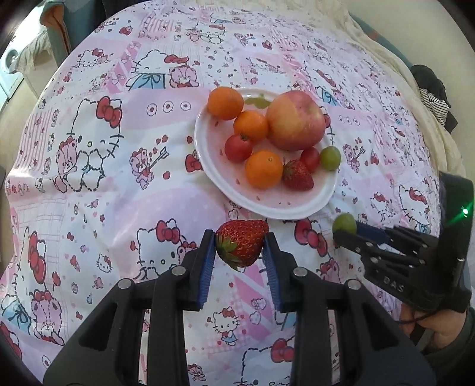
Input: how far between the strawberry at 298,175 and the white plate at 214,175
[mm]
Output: 97 mm
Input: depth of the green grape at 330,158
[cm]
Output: Somewhere near 21.7 cm.
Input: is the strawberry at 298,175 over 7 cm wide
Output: Nope
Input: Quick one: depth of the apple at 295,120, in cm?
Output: 19.0 cm, roughly.
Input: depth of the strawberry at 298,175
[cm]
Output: Somewhere near 20.5 cm.
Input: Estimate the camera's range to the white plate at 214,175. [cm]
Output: About 18.1 cm.
